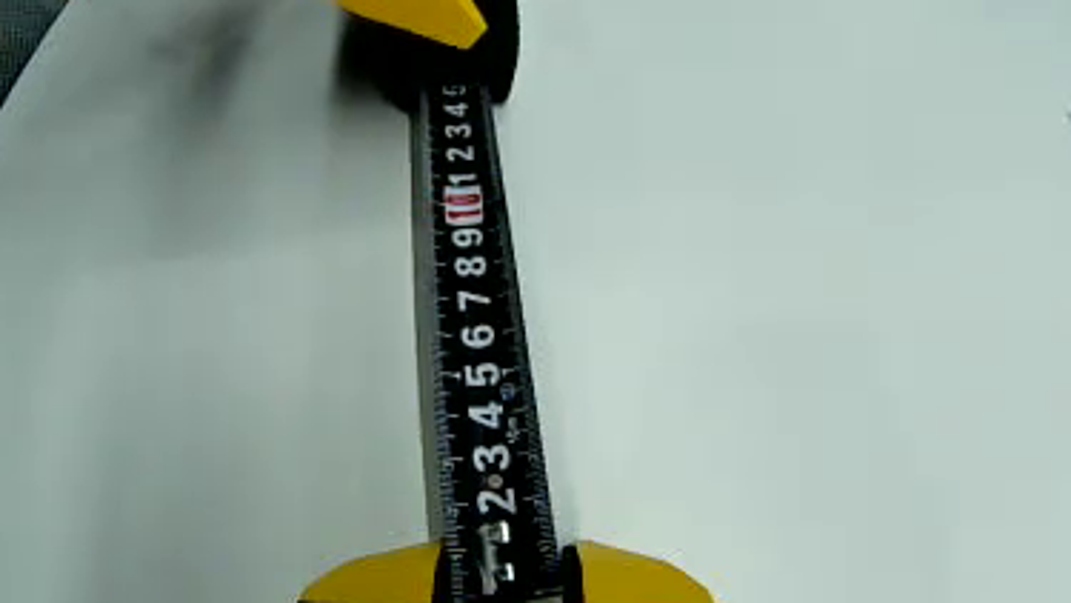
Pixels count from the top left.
**Question:** How wide is the black tape measure at (492, 527), so I know how far to open the claw?
**Answer:** around 24 mm

**Question:** Estimate depth: the black tape measure at (492, 527).
**Answer:** around 111 mm

